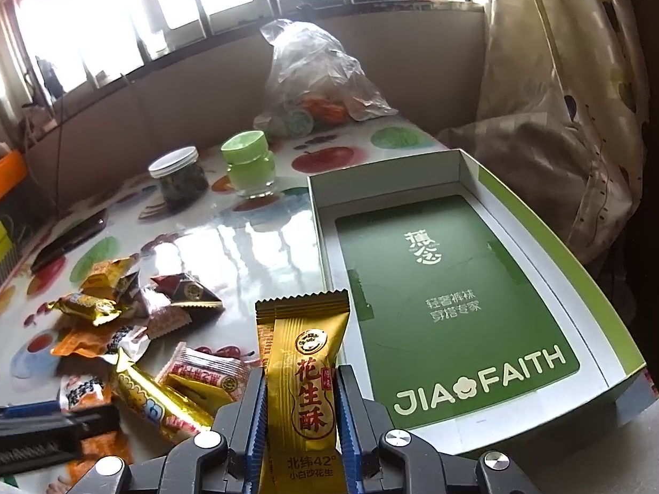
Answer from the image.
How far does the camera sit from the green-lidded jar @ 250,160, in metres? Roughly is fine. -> 0.34 metres.
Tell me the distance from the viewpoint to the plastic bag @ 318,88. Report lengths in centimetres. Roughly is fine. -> 42 centimetres.
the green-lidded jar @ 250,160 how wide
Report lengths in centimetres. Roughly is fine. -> 5 centimetres.
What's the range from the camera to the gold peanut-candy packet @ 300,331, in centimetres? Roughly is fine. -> 12 centimetres.
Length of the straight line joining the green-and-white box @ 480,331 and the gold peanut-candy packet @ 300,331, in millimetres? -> 112 millimetres.
